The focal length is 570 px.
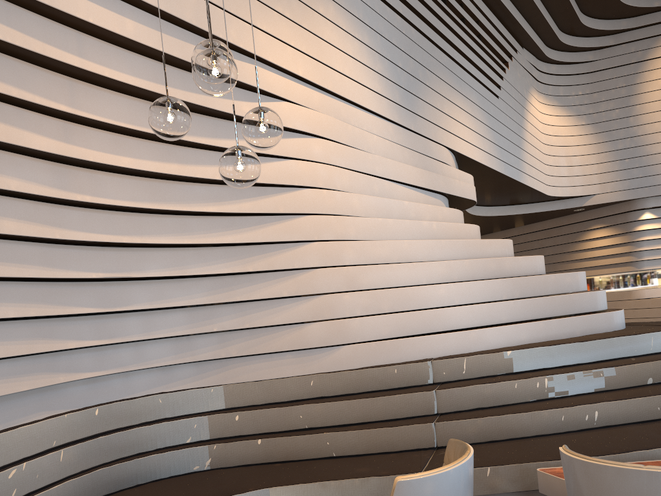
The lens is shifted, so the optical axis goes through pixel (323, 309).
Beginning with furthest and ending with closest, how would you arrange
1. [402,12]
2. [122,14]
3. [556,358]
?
[402,12] → [556,358] → [122,14]

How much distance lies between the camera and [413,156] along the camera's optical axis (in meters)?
5.19

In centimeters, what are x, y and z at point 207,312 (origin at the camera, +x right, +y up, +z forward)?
(-75, -2, 366)

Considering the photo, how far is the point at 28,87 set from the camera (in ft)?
7.94

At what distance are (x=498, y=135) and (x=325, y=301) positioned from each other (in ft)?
15.9

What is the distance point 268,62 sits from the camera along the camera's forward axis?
139 inches

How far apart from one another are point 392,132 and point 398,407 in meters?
2.45

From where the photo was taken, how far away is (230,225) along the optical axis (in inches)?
140

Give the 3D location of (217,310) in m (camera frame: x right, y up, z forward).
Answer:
(-0.69, 0.00, 3.68)

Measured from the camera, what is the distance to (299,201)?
377 centimetres

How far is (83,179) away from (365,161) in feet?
7.31

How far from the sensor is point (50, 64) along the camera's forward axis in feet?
8.22

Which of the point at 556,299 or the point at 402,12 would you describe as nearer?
the point at 556,299

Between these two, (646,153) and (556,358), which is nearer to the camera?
(556,358)

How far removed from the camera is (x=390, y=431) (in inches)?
143

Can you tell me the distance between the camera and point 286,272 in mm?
3779

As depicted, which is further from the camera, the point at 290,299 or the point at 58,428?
the point at 290,299

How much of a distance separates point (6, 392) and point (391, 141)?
3.52m

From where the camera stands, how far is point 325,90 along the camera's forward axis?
406 centimetres

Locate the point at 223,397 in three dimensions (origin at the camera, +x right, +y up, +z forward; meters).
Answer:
(-0.66, -0.58, 3.77)

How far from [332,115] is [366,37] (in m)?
0.97

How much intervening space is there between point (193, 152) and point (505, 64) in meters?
6.73

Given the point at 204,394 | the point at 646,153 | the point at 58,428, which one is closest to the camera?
the point at 58,428
